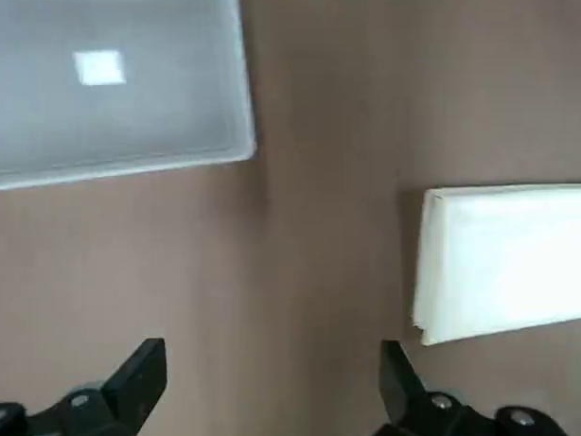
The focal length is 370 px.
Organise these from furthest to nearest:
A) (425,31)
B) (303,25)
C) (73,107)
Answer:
(425,31) → (303,25) → (73,107)

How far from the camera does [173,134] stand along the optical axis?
0.462 metres

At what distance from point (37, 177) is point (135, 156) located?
0.113 m

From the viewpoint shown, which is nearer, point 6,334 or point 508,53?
point 6,334

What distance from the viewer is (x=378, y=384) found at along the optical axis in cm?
58.2

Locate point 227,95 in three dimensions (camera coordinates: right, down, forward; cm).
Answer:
(-7.3, -14.2, 43.1)

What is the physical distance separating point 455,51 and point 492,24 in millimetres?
69

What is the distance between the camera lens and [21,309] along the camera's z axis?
451 millimetres

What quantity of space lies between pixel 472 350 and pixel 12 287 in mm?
685

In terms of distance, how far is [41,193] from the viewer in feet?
1.431

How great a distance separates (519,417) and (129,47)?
49.4cm

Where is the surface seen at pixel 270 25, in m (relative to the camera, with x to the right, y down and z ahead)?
(-0.025, -0.240, 0.460)

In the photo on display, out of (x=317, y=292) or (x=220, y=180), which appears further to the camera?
(x=317, y=292)

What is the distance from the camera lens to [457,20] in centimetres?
51.0

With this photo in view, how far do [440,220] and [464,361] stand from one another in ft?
0.862

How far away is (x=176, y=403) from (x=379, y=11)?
1.985ft

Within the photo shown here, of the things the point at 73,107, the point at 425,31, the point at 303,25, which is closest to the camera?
the point at 73,107

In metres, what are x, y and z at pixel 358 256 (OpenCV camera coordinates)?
(0.099, 0.057, 0.537)

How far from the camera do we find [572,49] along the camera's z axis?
55.7 centimetres

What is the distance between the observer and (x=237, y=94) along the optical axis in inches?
14.88

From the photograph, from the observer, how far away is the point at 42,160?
436 millimetres

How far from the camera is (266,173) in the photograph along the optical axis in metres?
0.489
